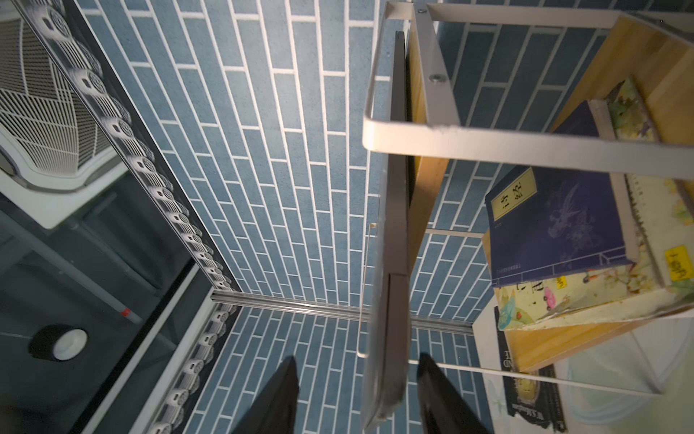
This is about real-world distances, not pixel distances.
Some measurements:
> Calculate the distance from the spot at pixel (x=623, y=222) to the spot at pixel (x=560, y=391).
They're about 41.5 cm apart.
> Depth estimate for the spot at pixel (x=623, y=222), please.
The spot at pixel (x=623, y=222) sits about 18.1 cm away.
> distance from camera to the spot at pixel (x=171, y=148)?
Somewhere near 53.7 cm.
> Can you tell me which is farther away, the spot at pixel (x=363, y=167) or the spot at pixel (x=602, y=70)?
The spot at pixel (x=363, y=167) is farther.
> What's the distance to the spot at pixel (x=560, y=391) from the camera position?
That's 43.5 cm.
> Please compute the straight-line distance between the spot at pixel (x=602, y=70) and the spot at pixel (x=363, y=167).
About 36.2 cm apart.
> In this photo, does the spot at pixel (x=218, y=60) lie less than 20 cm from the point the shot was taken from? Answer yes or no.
no
